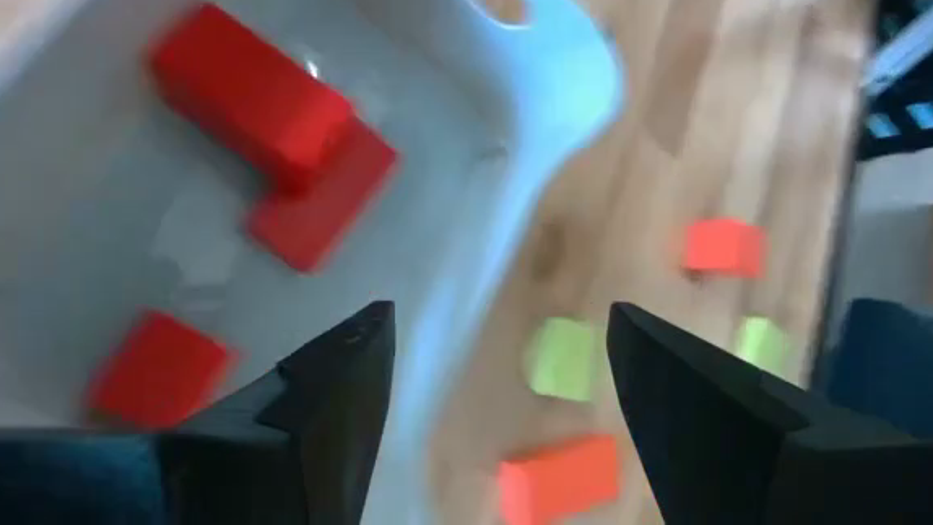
If the orange-red cube located at <725, 246> slid steadily leftward across the picture while the red cube located at <234, 85> stayed put, would their side-to-side gap shrink at first? Yes.
If an editor dragged the two together until they overlapped, respecting occlusion by depth, which of the red cube located at <234, 85> or the yellow-green cube located at <563, 356> would stay fully visible? The red cube.
If the yellow-green cube located at <563, 356> were pulled directly toward the orange-red cube located at <725, 246>, would it move to the right or left in the image? Right.
Would pushing the red cube located at <234, 85> to the left, as seen from the camera, move it toward the yellow-green cube located at <563, 356>? No.
Reading the picture as a north-up map, is the orange-red cube located at <725, 246> further north than the red cube located at <234, 85>? No.
